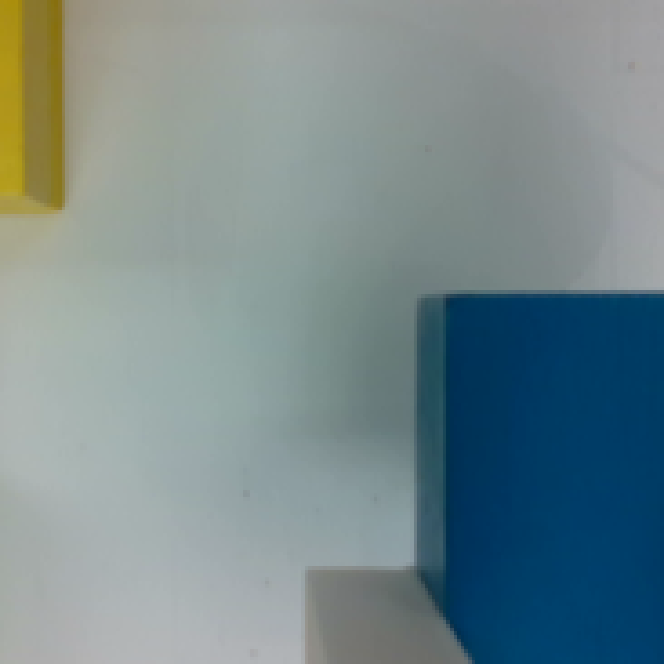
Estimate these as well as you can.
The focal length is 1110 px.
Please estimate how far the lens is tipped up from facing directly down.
5°
